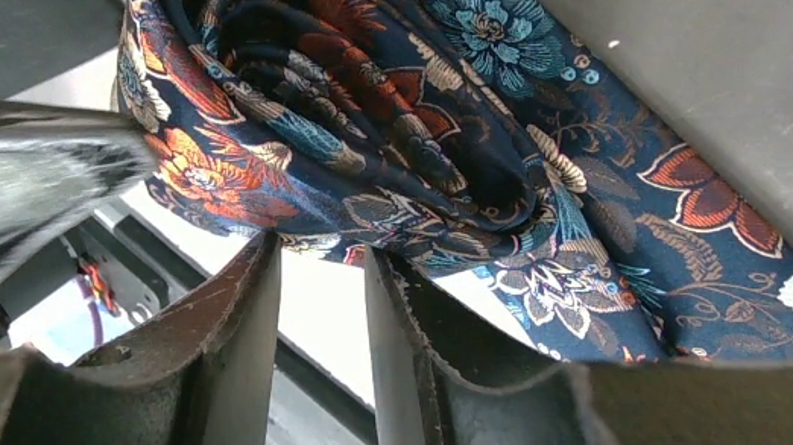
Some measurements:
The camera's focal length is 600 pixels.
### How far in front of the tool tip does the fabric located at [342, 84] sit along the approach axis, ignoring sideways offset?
0.5 inches

